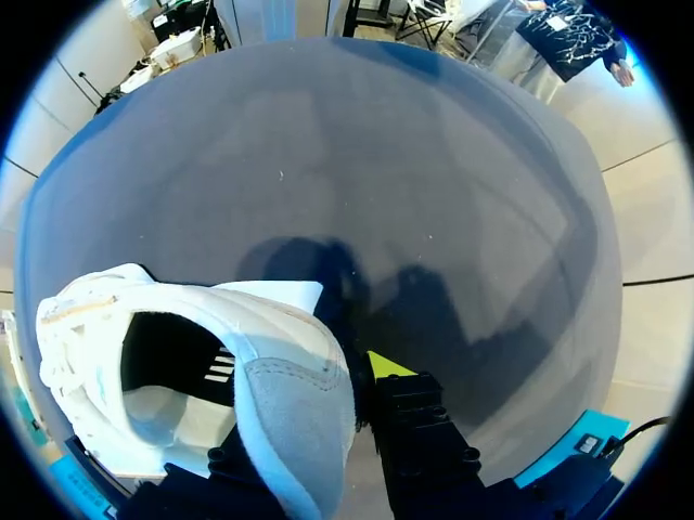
**Question:** From the camera, how far is the spot at pixel (382, 117)? Answer in a sentence.
**Answer:** The z-distance from the camera to the spot at pixel (382, 117) is 17.0 cm.

**Question:** Quick one: depth of the spot at pixel (216, 129)? Answer in a sentence.
**Answer:** From where the picture was taken, the spot at pixel (216, 129) is about 15.2 cm away.

**Question:** How much distance separates the camera from the spot at pixel (286, 88)? Answer in a sentence.
**Answer:** The spot at pixel (286, 88) is at a depth of 16.4 cm.

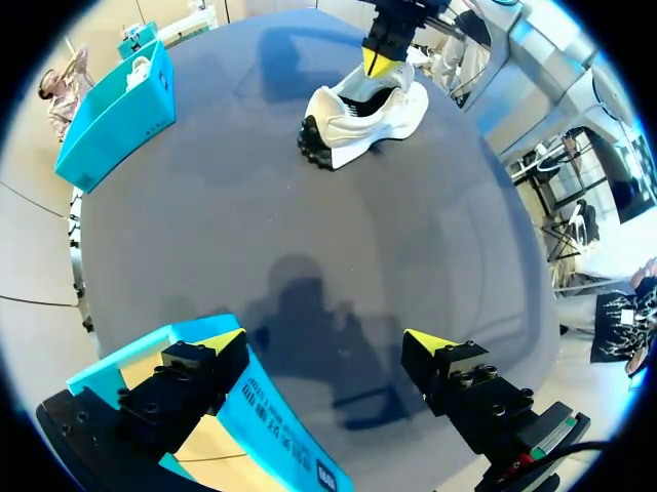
**Question:** From the camera, how far is the spot at pixel (143, 249)? Answer in a sentence.
**Answer:** The z-distance from the camera to the spot at pixel (143, 249) is 26.3 cm.

**Question:** Quick one: depth of the spot at pixel (248, 116)? Answer in a sentence.
**Answer:** From where the picture was taken, the spot at pixel (248, 116) is about 32.7 cm away.

**Question:** How much distance separates the camera from the spot at pixel (480, 404)? Answer in a sentence.
**Answer:** The spot at pixel (480, 404) is at a depth of 3.9 cm.

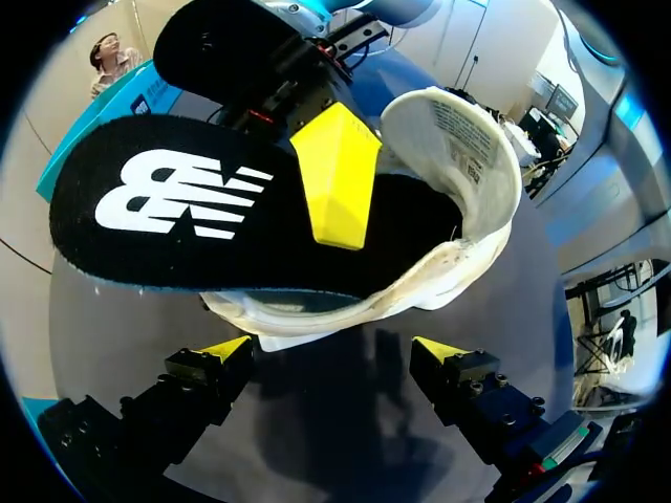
**Question:** From the camera, how far is the shoe at (461, 135)? Answer in a sentence.
**Answer:** The z-distance from the camera to the shoe at (461, 135) is 7.2 cm.

**Question:** Quick one: depth of the spot at pixel (522, 264)? Answer in a sentence.
**Answer:** From where the picture was taken, the spot at pixel (522, 264) is about 21.3 cm away.

**Question:** How much distance separates the camera from the spot at pixel (314, 393)? Answer in a sentence.
**Answer:** The spot at pixel (314, 393) is at a depth of 16.1 cm.

